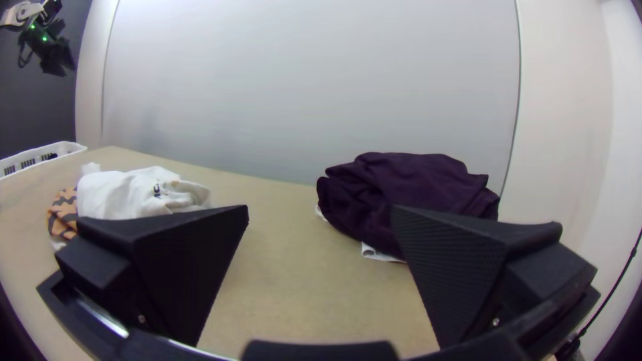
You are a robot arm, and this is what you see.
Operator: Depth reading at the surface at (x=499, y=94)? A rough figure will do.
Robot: 0.57m
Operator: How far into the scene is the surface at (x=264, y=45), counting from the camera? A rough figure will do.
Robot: 0.64m
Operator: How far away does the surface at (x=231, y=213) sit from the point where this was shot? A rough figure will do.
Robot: 0.09m
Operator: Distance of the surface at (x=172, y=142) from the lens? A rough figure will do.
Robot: 0.75m
